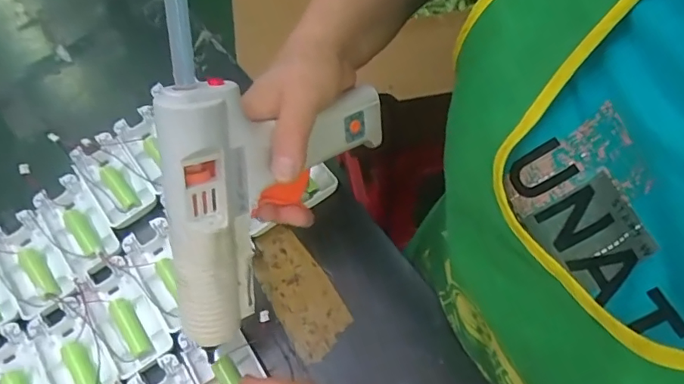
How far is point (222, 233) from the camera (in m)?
0.328
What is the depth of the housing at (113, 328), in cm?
40.0
